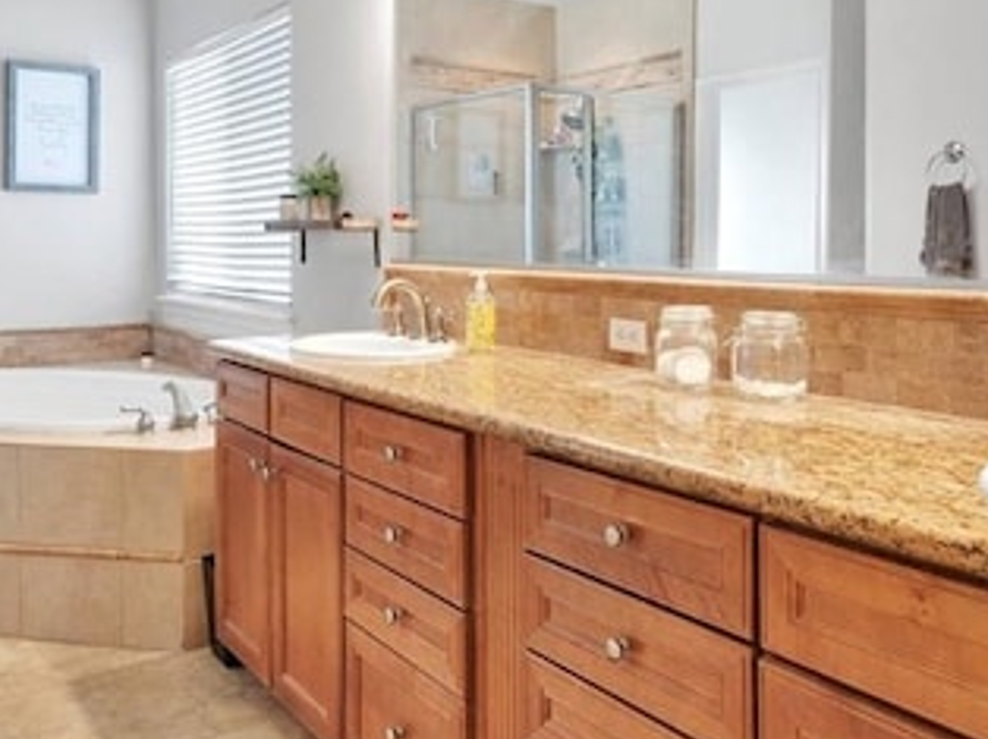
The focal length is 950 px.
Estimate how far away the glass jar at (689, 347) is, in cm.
176.1
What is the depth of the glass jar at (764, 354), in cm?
163.2
